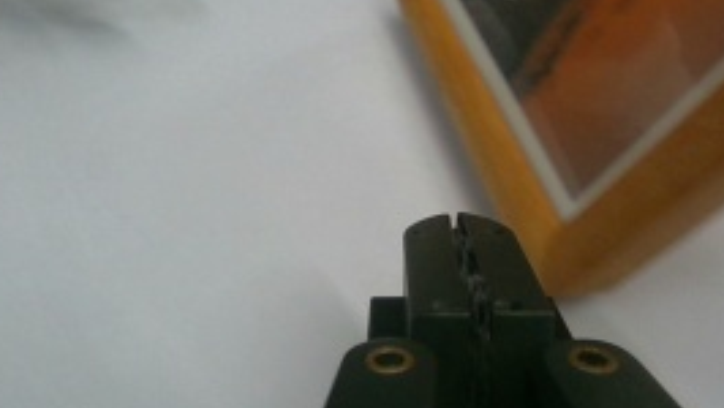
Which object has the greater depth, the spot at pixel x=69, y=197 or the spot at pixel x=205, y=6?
The spot at pixel x=205, y=6.

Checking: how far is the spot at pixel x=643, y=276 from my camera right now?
14.7 cm.

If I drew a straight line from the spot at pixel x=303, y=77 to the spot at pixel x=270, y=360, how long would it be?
9.2 cm.

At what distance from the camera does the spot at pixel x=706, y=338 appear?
13.7 cm.

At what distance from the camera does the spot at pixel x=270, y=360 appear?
14.0 cm.

